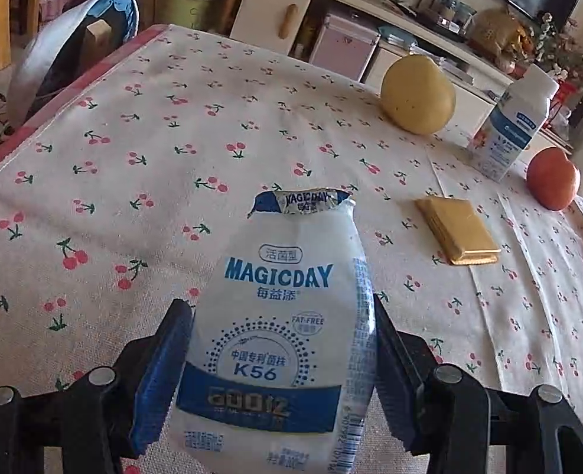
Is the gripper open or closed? Partly open, around a bottle.
What distance separates the surface at column 387, row 211 from the camera? (Unit: m) Leave out the unit. 0.240
Tell me the distance between the surface at column 345, row 30 and the spot at column 340, row 5. (Unit: m) Leave out the unit. 0.135
Quick check: how far is the surface at column 482, row 182 from the cherry-print tablecloth at column 139, row 182? (Unit: m) Leave out the unit. 0.324
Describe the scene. A gripper's black fingers are on either side of a white and blue bottle over a white tablecloth with a small red and green print. Further back on the table are a round yellow object, a small tan square item, a white and blue container and a round reddish object. More items are partly visible beyond the table's edge.
Please report the distance between the lens and the cherry-print tablecloth at column 139, row 182. (Unit: m) Leave out the unit. 0.180
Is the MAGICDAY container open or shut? The MAGICDAY container is shut.
